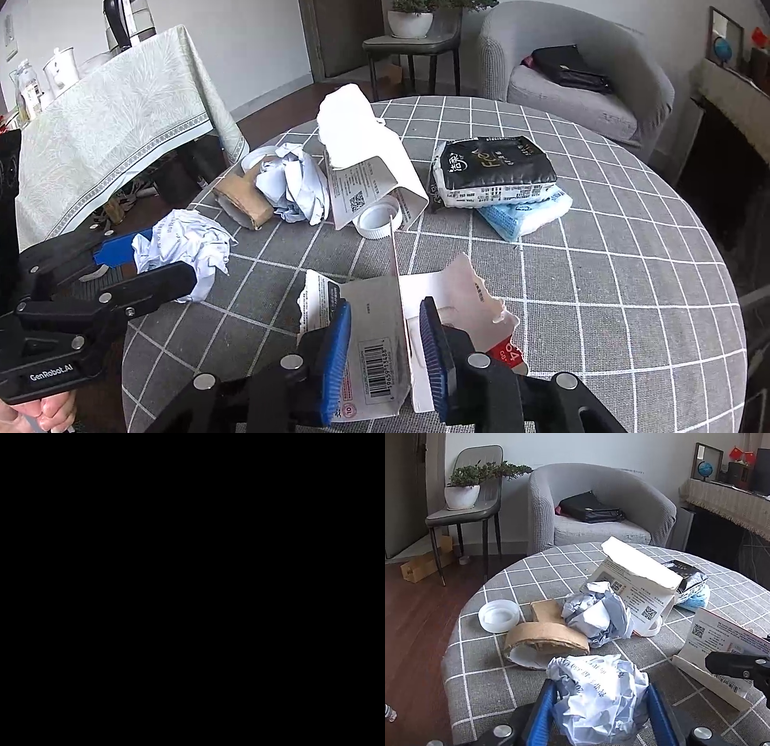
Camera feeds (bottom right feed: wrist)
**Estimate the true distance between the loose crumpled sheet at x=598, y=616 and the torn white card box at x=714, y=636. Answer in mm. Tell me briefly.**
Roughly 99 mm in a straight line.

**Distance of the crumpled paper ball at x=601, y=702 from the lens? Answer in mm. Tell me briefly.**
Roughly 97 mm from the viewpoint.

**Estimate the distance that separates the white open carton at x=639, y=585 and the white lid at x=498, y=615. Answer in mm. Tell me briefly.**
Around 136 mm, point to point.

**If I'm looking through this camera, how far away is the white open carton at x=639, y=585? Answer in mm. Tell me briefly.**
213 mm, roughly.

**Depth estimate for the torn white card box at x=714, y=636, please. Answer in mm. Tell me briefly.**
That's 172 mm.

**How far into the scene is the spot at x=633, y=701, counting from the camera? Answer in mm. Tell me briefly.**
The spot at x=633, y=701 sits about 99 mm away.

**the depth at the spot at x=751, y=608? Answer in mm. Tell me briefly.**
278 mm or so.

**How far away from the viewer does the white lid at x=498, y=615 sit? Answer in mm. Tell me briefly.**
It's roughly 226 mm from the lens.

